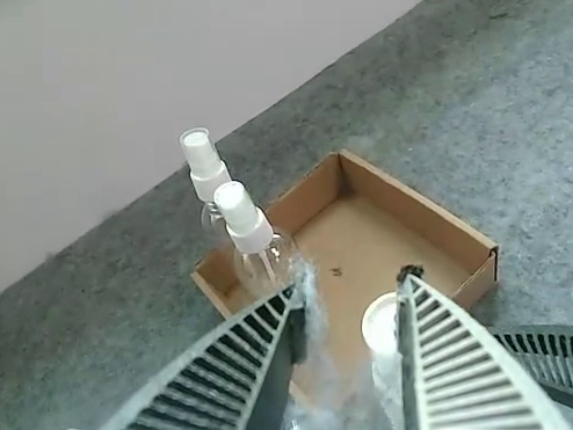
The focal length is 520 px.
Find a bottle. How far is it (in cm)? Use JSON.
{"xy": [209, 173], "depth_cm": 30.6}
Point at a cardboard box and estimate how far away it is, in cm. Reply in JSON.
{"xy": [356, 221], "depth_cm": 41.5}
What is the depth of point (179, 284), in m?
0.428
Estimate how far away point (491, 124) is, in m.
0.443
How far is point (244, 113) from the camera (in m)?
0.533
